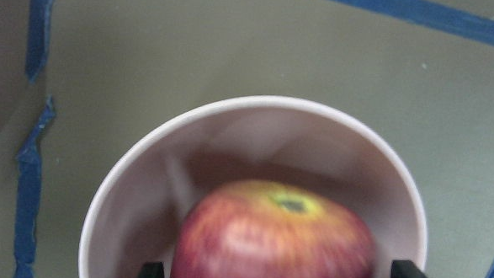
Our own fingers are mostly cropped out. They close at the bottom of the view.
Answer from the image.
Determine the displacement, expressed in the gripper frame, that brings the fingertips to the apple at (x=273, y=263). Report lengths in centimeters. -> left: 0.3, up: 1.9 and back: 3.1
